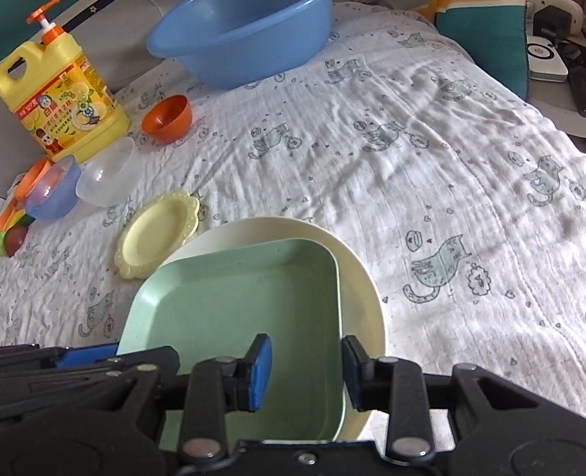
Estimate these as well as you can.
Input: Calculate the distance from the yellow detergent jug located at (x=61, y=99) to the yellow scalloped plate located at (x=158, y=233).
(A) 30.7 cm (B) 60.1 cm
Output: A
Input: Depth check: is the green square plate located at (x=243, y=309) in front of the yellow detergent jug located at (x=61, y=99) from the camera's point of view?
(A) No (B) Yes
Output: B
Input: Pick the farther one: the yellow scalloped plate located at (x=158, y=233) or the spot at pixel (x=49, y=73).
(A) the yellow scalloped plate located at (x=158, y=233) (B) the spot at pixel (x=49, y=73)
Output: B
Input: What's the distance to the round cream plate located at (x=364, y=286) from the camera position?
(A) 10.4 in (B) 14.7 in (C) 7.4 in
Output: C
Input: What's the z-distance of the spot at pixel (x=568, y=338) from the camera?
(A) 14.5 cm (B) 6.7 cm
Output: A
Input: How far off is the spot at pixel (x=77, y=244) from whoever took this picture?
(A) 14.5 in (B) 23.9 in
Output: A
